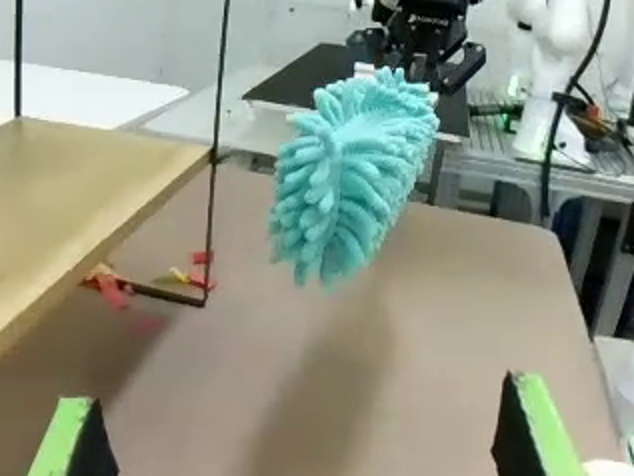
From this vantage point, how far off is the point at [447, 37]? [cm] 66.0 cm
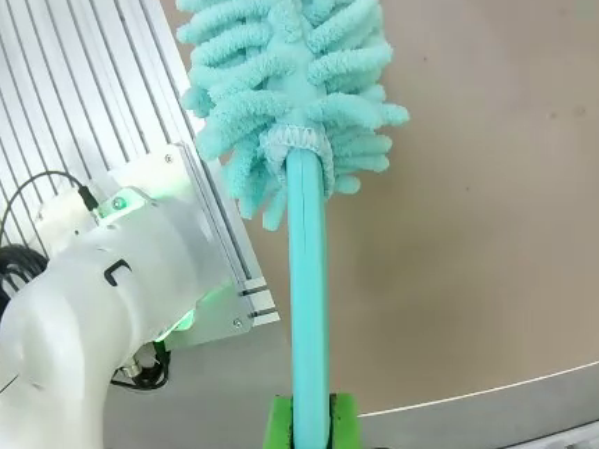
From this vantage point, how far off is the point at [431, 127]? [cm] 36.2 cm
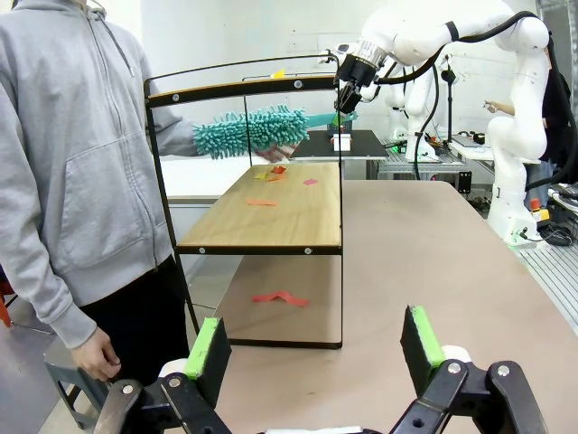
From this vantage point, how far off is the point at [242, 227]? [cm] 41.2 cm
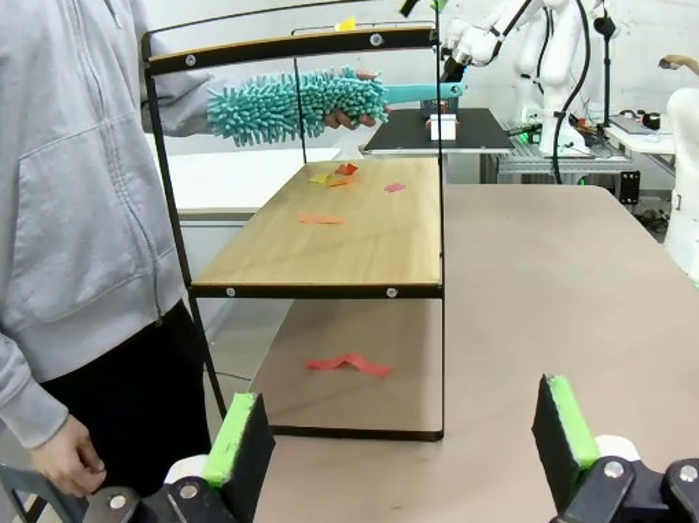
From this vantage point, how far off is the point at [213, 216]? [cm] 110.3 cm
